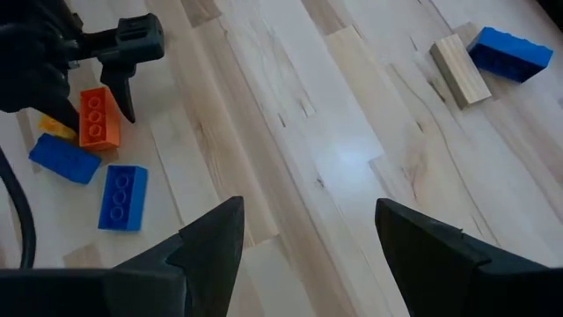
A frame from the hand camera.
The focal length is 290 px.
In the picture, does the path from the orange block located at 98,133 to the long blue block located at 507,55 go down or up? Answer: up
To line up with the orange block located at 98,133, should the gripper slide right or left? Answer: left
To get to the long blue block located at 507,55, must the orange block located at 98,133 move right or left in the picture? Answer: right
Assess: does a 300 millimetres forward motion of the gripper take the fingertips past the orange block located at 98,133? Answer: Yes.
